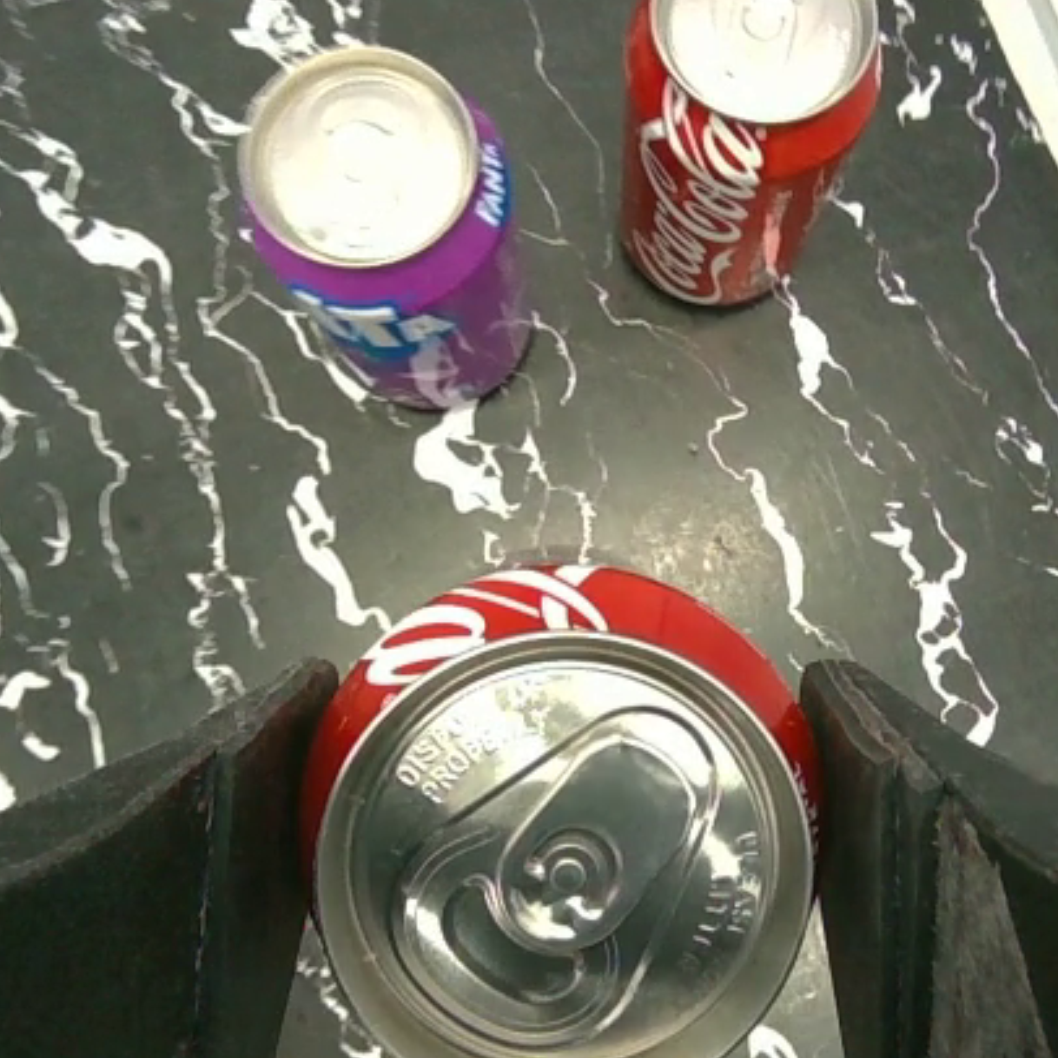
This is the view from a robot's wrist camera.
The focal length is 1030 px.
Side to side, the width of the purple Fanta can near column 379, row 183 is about 6.1 cm.
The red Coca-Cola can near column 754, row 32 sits 24.0 cm from the camera.
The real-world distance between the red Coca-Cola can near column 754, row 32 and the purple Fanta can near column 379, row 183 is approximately 9.5 cm.
